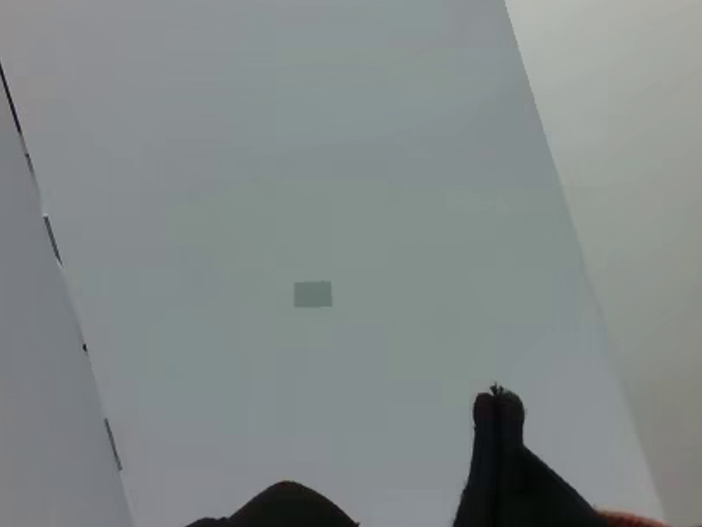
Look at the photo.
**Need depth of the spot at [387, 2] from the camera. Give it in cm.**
About 80.2 centimeters

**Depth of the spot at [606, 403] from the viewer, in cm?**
About 79.9 centimeters

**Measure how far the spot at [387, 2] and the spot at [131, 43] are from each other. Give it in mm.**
About 205 millimeters

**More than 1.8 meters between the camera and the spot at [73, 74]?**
Nope

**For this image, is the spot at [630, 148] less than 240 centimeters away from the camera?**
Yep

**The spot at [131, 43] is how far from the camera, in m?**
About 0.829 meters

